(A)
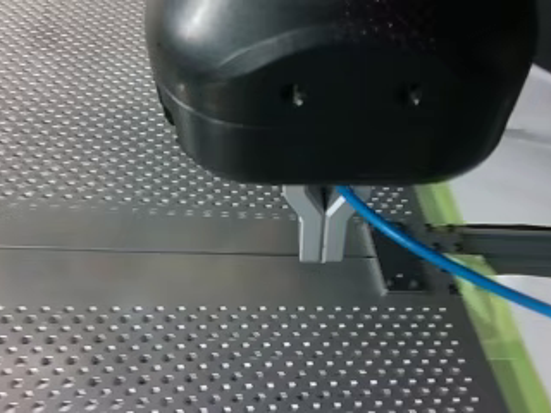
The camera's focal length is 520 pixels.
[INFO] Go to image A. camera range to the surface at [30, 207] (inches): 21.6
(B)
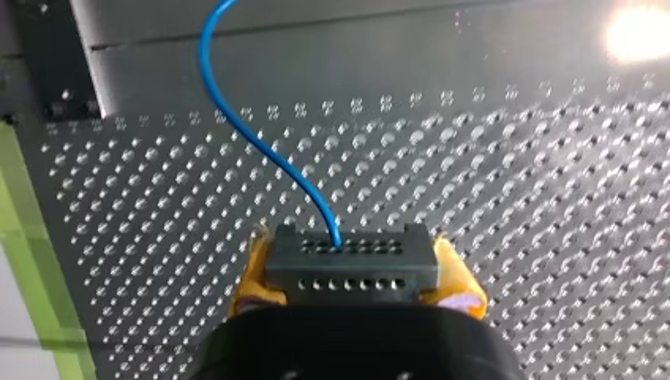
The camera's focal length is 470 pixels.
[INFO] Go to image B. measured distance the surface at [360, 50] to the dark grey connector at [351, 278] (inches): 9.2
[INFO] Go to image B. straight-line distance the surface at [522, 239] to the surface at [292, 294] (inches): 10.5
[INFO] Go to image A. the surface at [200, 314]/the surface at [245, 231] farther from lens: surface at [245, 231]
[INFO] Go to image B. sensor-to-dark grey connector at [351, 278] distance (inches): 4.4
